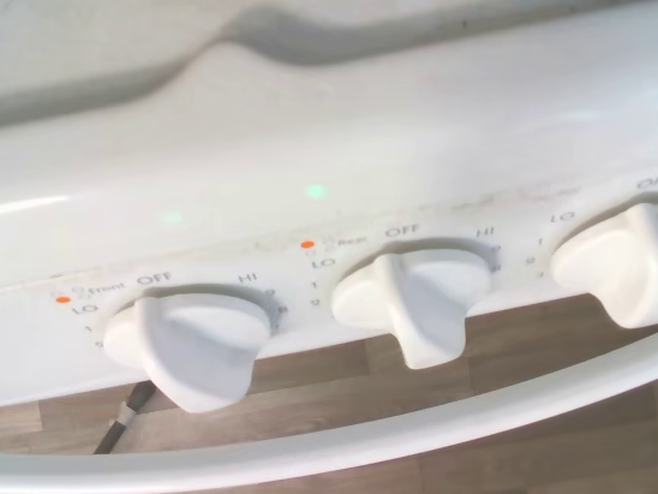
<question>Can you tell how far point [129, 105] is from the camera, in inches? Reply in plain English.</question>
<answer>It's roughly 6.6in from the lens.</answer>
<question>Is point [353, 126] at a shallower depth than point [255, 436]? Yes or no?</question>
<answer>yes</answer>
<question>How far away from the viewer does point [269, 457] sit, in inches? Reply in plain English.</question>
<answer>Depth: 12.2in.</answer>
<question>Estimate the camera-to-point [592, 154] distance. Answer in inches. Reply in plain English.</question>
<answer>It's 7.0in away.</answer>
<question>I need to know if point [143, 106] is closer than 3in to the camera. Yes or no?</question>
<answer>no</answer>
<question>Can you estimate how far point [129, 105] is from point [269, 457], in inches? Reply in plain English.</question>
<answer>It's about 7.4in.</answer>
